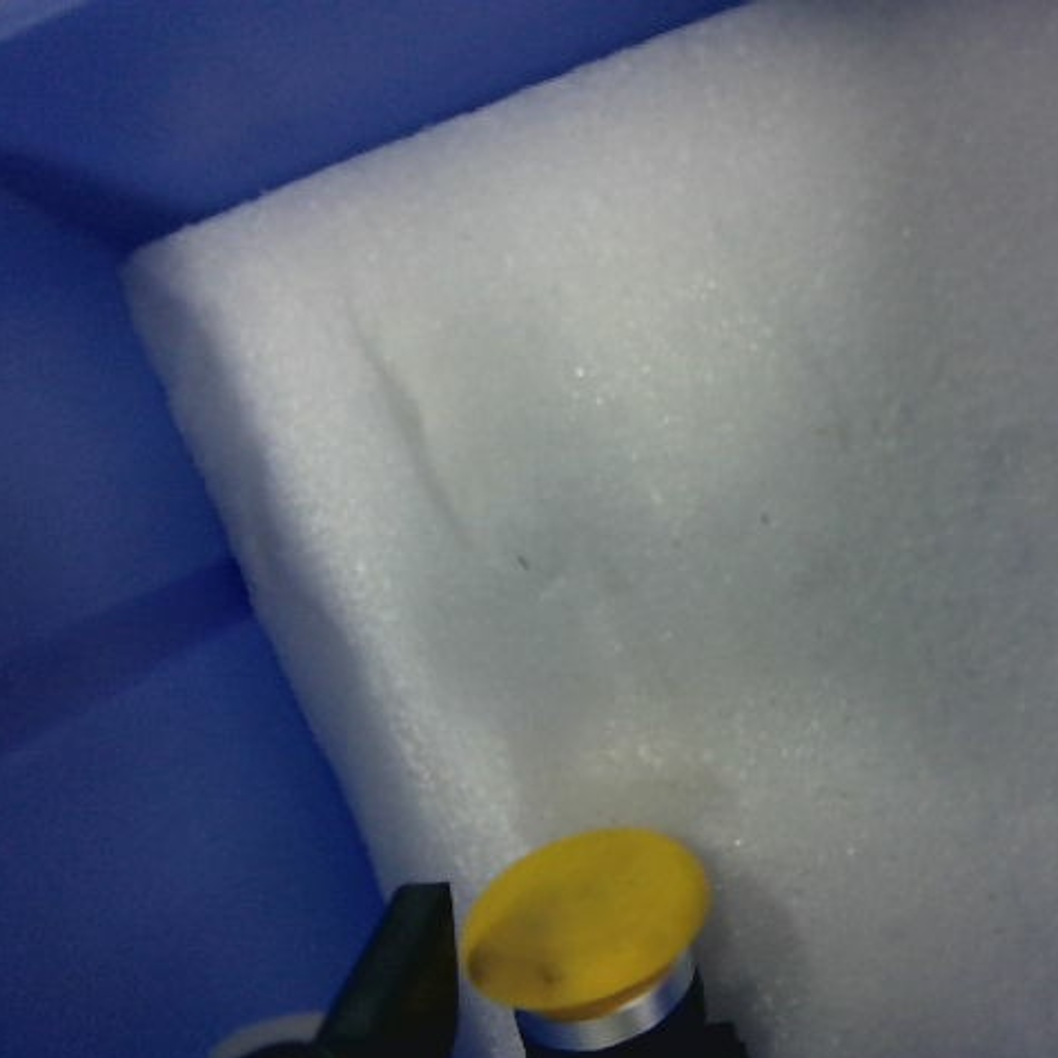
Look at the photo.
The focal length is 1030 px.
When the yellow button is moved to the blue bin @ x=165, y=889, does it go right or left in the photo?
left
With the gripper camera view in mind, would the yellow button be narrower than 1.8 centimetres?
no
